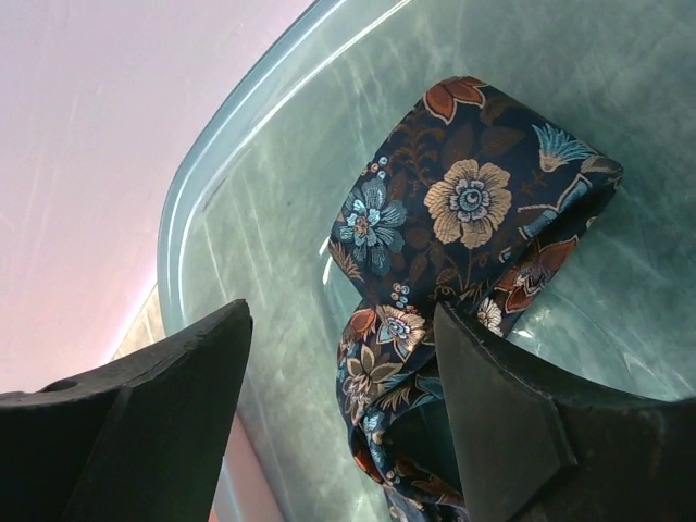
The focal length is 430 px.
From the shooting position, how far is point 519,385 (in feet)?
0.257

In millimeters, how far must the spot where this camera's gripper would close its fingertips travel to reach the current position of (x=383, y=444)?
59

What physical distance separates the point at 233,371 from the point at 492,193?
93 millimetres

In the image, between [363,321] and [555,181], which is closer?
[555,181]

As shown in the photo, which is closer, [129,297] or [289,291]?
[289,291]

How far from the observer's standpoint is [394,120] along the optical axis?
203mm

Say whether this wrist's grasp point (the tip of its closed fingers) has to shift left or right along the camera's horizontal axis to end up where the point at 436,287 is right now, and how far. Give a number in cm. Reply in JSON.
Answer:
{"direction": "right", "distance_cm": 3.0}

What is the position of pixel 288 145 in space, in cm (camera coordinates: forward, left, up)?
(25.1, 4.0, 6.7)

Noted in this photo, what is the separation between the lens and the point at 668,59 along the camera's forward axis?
0.134 m

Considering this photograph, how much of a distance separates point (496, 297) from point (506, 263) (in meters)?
0.047

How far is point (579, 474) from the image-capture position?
5.6 centimetres

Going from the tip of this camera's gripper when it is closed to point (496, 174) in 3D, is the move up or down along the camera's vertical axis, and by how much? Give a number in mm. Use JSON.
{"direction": "up", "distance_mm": 43}

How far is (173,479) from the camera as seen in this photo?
0.089 m

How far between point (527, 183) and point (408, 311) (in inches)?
2.15

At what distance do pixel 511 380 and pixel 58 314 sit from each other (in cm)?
36.7

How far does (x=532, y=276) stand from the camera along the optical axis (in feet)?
0.529

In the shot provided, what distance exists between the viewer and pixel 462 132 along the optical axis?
5.05 inches

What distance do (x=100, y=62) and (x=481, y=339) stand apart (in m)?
0.179

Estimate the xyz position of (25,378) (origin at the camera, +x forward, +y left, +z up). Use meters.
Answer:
(0.411, 0.322, -0.117)

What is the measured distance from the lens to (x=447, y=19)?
0.590ft

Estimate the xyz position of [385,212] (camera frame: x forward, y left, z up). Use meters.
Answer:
(0.139, -0.010, 0.015)

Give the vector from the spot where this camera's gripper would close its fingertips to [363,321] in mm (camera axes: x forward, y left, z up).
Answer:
(53, -9, -11)

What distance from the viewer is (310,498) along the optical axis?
28.3 cm

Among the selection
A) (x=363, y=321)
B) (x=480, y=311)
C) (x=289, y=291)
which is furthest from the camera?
(x=289, y=291)

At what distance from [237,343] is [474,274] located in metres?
0.075

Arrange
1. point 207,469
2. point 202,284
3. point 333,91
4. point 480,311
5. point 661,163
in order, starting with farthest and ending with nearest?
point 202,284 → point 333,91 → point 480,311 → point 661,163 → point 207,469

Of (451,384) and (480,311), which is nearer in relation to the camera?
(451,384)
